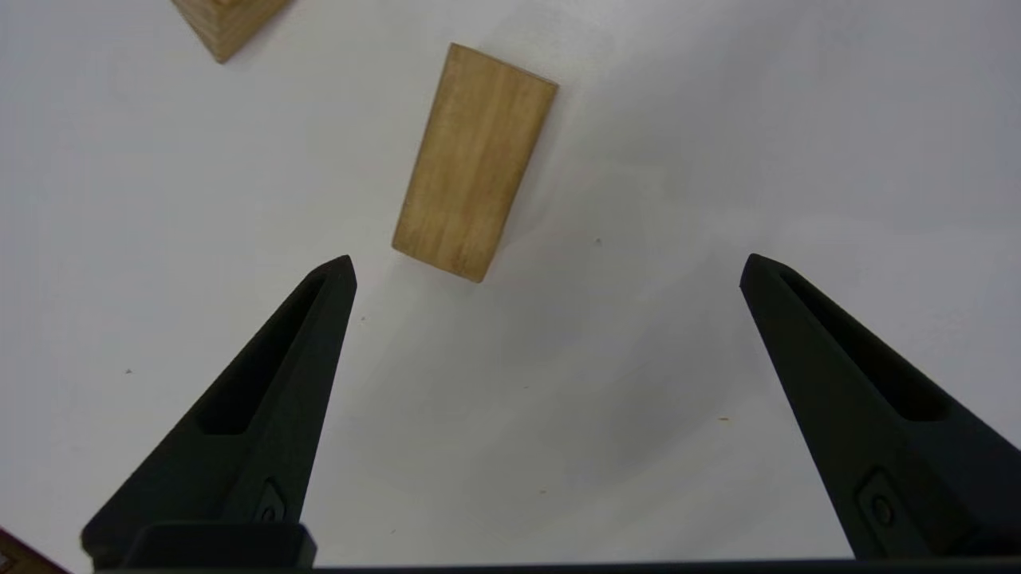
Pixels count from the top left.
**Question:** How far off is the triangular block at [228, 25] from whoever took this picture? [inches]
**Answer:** 6.0in

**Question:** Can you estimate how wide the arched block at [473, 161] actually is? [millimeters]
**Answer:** 29mm

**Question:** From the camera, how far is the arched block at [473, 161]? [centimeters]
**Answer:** 14.0cm

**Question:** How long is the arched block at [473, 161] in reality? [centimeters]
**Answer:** 5.9cm

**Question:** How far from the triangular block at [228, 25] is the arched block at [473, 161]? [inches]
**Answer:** 3.4in

